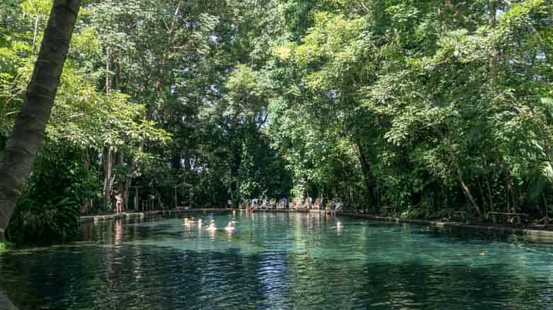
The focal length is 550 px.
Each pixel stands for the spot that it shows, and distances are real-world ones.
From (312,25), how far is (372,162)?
9.39m

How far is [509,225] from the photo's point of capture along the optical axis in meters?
24.0

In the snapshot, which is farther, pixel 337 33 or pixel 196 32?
pixel 196 32

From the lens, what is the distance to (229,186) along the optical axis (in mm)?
48155

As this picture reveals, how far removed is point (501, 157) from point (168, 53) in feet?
78.3

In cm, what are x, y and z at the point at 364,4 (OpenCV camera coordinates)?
(494, -850, 3120)

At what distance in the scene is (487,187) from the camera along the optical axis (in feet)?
84.9

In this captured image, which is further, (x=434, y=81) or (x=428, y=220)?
(x=428, y=220)

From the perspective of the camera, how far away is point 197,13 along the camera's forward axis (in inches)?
1531

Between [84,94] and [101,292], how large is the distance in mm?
9622

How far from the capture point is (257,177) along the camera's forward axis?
48.4m

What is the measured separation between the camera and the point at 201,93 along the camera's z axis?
43.3 m

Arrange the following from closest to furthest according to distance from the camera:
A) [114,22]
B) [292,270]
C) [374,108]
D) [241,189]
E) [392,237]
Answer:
[292,270]
[392,237]
[374,108]
[114,22]
[241,189]

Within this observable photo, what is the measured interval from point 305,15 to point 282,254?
68.8ft

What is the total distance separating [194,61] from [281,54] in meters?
11.0

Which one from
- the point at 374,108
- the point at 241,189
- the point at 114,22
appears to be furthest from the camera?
the point at 241,189

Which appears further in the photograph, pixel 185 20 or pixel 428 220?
pixel 185 20

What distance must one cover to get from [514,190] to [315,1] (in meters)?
16.2

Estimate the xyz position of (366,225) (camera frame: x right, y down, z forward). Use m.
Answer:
(4.59, 3.63, 28.58)

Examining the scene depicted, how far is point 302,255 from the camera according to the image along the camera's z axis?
16378 millimetres

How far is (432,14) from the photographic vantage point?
21.3 meters

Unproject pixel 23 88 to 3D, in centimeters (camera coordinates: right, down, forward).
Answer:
(-749, -198, 1614)

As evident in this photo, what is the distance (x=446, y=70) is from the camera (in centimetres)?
2225
